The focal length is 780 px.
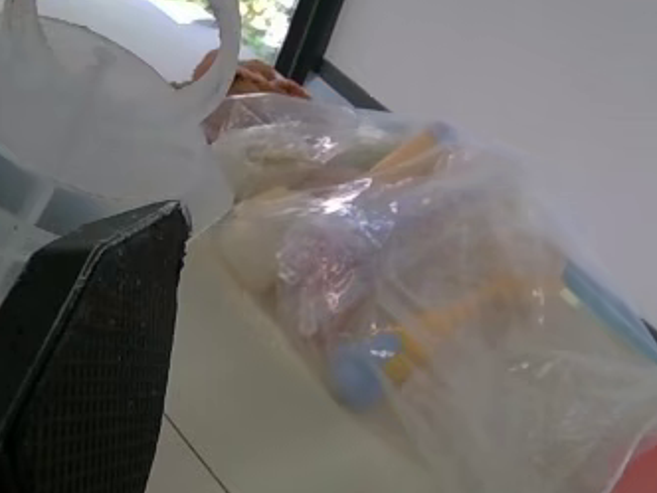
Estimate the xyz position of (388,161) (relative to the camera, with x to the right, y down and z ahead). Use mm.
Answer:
(43, -61, 557)

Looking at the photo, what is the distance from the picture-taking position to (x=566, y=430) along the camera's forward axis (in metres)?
0.41

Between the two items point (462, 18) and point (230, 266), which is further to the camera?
point (462, 18)

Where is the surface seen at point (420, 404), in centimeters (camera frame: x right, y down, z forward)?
(5.0, 8.6, 43.6)

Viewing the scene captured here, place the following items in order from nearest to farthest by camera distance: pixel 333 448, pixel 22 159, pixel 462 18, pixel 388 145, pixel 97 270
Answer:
pixel 97 270
pixel 22 159
pixel 333 448
pixel 388 145
pixel 462 18

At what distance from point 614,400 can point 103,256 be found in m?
0.41

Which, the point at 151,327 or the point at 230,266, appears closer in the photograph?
the point at 151,327

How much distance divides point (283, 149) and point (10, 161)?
0.42 metres

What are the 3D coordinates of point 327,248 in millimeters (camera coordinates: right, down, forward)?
(-1, 0, 481)

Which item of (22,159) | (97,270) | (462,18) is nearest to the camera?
(97,270)

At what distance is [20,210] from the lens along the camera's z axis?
13.2 centimetres

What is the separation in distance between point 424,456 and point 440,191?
19.9 cm

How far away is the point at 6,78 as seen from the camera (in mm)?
142

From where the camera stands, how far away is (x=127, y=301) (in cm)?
8.2

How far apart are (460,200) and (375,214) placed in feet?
0.26

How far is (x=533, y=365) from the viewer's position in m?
0.48

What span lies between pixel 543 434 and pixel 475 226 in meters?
0.18

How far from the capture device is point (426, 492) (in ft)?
1.35

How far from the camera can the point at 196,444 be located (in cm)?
39.7

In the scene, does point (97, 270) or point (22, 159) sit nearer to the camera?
point (97, 270)

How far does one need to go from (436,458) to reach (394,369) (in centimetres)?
5.8

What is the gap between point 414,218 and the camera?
521 millimetres

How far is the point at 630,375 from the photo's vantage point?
0.45 meters
